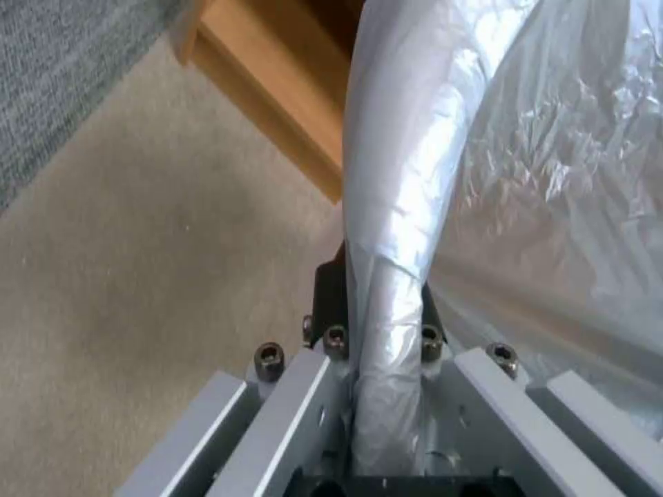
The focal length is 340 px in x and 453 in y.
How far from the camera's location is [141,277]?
36.8cm

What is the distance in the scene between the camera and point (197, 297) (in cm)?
39.9

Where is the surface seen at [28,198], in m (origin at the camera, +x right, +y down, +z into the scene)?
(-0.294, -0.037, 0.325)

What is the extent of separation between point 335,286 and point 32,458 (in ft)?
1.056

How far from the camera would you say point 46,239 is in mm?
325

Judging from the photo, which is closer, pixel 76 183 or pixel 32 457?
pixel 32 457

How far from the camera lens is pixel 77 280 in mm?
331

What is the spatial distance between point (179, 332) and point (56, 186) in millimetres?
165

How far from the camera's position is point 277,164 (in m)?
0.524

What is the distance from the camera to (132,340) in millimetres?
346

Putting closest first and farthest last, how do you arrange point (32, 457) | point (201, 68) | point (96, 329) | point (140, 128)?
point (32, 457) → point (96, 329) → point (140, 128) → point (201, 68)

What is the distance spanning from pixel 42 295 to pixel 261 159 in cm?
28.9

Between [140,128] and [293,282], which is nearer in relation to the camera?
[140,128]

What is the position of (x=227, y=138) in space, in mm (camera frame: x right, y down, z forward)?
(-149, -119, 482)

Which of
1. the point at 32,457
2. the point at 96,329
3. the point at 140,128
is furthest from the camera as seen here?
the point at 140,128

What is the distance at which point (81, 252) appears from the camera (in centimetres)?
34.0

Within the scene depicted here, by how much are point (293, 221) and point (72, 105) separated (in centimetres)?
28.5

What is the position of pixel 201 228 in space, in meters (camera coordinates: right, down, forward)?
(-0.164, -0.019, 0.424)

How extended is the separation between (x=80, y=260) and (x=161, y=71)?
0.716 feet

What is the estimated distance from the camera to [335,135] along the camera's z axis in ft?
1.736

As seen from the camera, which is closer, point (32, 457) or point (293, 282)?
point (32, 457)

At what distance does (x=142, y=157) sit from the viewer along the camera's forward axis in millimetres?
402

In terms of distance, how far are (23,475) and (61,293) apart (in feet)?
0.382
